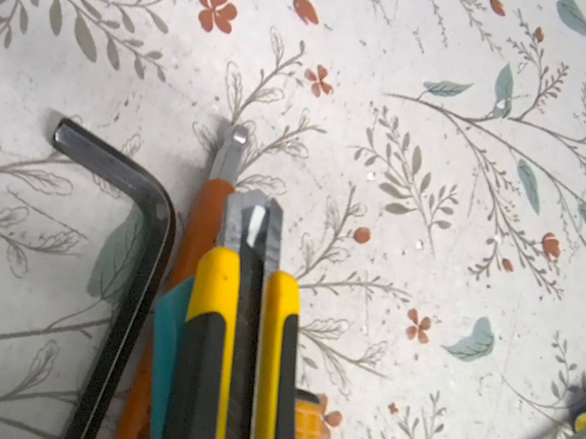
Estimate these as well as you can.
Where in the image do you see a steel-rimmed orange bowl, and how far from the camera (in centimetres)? not in view
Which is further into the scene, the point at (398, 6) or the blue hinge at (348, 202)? blue hinge not visible
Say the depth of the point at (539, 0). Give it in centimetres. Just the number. 31.6
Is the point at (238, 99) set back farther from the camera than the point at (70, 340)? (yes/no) yes
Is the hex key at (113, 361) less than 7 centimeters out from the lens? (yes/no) no
